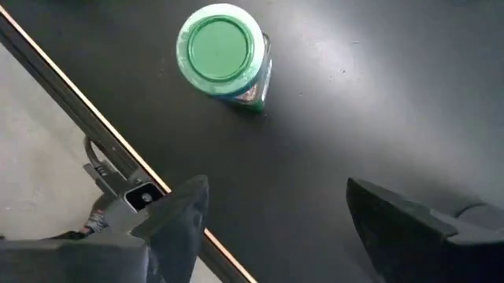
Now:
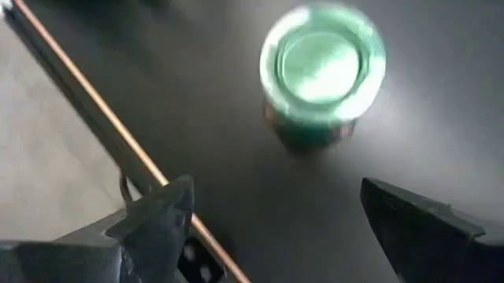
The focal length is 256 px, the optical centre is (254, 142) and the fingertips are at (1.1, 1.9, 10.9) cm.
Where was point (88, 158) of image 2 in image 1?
[54, 125]
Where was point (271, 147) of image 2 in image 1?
[217, 111]
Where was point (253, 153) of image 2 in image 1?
[202, 117]
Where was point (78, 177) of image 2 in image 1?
[46, 144]
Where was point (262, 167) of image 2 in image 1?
[211, 128]
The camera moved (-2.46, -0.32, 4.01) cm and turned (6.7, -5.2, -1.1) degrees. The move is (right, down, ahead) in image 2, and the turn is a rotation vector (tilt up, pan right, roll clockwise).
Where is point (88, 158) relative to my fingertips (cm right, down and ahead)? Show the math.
Same point in image 1: (54, 125)
Lens distortion: small
Corrected for the turn = (54, 125) rotated by (-6.7, 5.2, 1.1) degrees = (89, 152)
Shift in y = 152 - 158 = -6 px, too small to triangulate
Estimated depth ~ 22.7 cm
Right of the camera ~ -14.9 cm
Down from the camera ~ 1.5 cm
From the fingertips = (right, down, depth) - fingertips = (-14.9, 1.5, 22.7) - (1.1, 1.9, 10.9) = (-16.0, -0.4, 11.8) cm
Between the fingers? no
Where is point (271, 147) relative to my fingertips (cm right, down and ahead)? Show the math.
Same point in image 1: (217, 111)
Lens distortion: small
Corrected for the turn = (217, 111) rotated by (-6.7, 5.2, 1.1) degrees = (241, 141)
Shift in x = 241 - 271 = -30 px
Pixels from centre = 241 - 254 = -13 px
Depth = (focal length * move right - pixels from centre * move ahead) / shift = (256 * (-2.46) - (-13) * 4.01) / (-30) = (-629.76 - (-52.13)) / (-30) = -577.63 / (-30) = 19.3 cm
Right of the camera = (x - centre x) * depth / focal length = (271 - 254) * 19.3 / 256 = 1.3 cm
Down from the camera = (y - centre y) * depth / focal length = (147 - 142) * 19.3 / 256 = 0.4 cm
From the fingertips = (right, down, depth) - fingertips = (1.3, 0.4, 19.3) - (1.1, 1.9, 10.9) = (0.2, -1.5, 8.4) cm
Between the fingers? no
